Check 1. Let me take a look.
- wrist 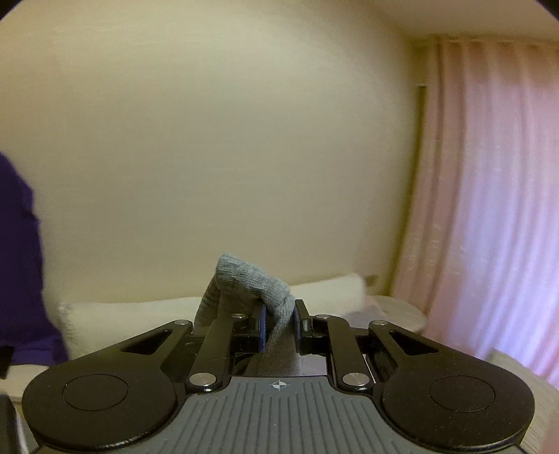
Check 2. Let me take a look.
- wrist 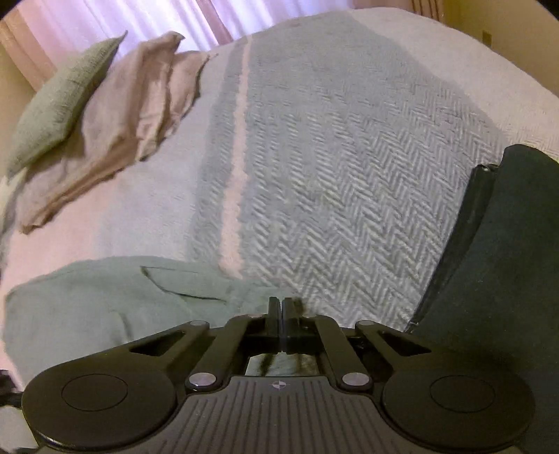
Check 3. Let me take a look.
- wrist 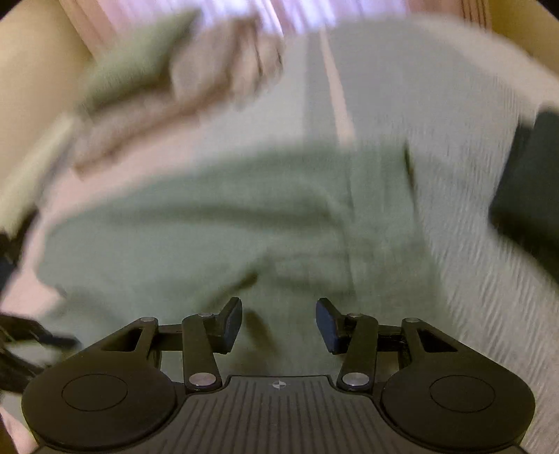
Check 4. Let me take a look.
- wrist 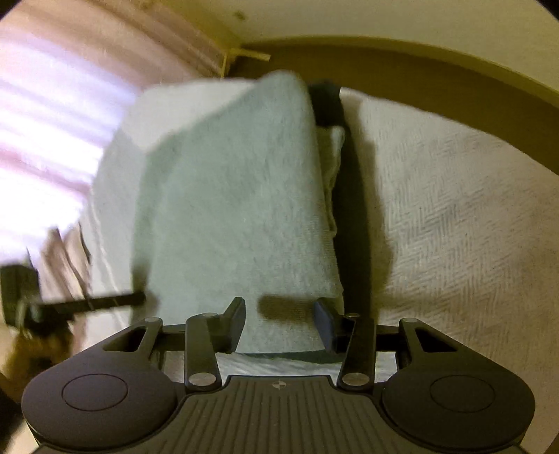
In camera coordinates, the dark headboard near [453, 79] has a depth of 72.9 centimeters.
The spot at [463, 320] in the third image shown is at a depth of 11.9 centimeters.
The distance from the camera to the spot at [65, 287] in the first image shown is 76.1 centimeters.
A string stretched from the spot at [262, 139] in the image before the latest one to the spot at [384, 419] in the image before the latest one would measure 36.7 centimeters.
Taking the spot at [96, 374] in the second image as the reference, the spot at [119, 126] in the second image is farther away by 37.5 centimeters.
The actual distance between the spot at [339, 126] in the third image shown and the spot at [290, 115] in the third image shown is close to 9.8 centimeters.
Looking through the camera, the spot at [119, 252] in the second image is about 32.9 centimeters away.
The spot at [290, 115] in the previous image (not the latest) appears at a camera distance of 37.0 centimeters.
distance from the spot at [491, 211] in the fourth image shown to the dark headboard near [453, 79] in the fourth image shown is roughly 105.1 centimeters
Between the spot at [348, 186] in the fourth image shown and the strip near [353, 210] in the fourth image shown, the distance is 2.4 centimeters.
